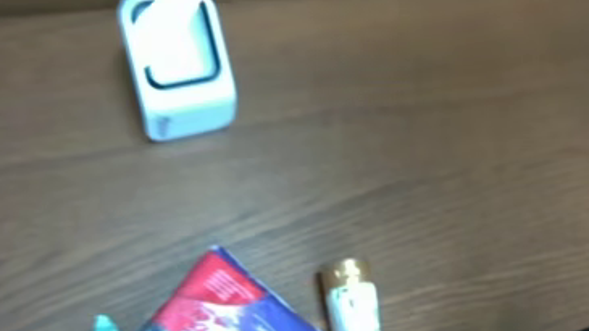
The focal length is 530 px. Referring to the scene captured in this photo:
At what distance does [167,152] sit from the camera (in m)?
0.54

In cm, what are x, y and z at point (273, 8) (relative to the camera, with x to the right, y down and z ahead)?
(-2.5, -18.6, 63.6)

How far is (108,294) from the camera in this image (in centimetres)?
47.5

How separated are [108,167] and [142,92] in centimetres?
8.6

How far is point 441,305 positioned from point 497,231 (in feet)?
0.39

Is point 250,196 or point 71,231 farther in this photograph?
point 250,196

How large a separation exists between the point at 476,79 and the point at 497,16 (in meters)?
0.12

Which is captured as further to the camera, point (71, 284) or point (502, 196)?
point (502, 196)

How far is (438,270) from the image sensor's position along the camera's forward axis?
557 mm

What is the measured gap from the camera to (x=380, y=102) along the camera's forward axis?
62.1cm

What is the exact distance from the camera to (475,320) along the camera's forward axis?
1.789ft

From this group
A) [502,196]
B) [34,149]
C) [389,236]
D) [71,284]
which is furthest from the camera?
[502,196]

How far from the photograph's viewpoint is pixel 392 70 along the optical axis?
2.108 ft

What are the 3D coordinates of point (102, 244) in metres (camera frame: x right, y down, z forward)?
(-0.179, 0.074, 0.491)

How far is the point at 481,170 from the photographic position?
61.9 cm

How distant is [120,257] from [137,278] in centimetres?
2.6

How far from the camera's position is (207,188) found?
1.752 feet

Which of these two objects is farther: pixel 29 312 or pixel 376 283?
pixel 376 283

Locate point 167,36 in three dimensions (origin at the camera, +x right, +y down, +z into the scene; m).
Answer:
(-0.119, -0.120, 0.499)

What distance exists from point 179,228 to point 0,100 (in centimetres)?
21.5

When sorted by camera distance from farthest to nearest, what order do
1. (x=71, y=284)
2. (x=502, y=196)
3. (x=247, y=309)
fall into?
(x=502, y=196) → (x=71, y=284) → (x=247, y=309)

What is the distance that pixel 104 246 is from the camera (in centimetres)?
49.1

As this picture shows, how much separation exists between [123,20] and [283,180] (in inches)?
8.55
